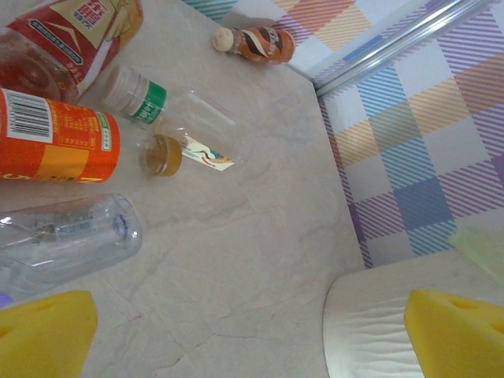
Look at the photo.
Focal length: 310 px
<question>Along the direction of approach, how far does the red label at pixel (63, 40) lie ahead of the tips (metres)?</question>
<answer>0.176 metres</answer>
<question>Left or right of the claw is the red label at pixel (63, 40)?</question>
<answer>Left</answer>
